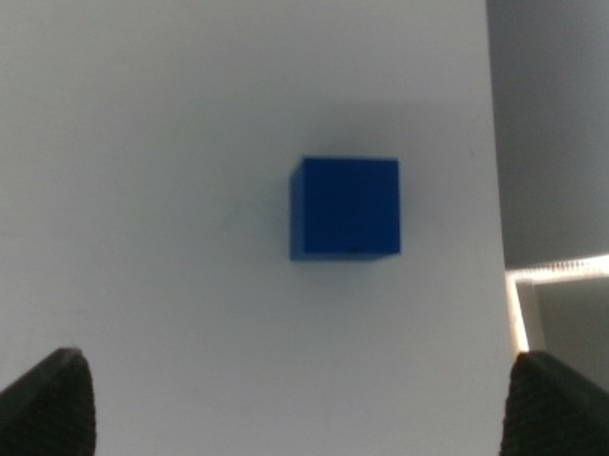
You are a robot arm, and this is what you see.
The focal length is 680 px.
Looking through the camera, the spot at pixel column 219, row 71 is about 39.1 cm away.
The blue cube at column 344, row 206 appears at a camera distance of 33.5 cm.
The camera sees the spot at pixel column 421, row 354 at a depth of 38.5 cm.
Compared with the spot at pixel column 320, row 160, the spot at pixel column 508, row 352 is farther from the lens by 5.3 cm.
In camera coordinates, the spot at pixel column 151, row 11 has a depth of 39.1 cm.
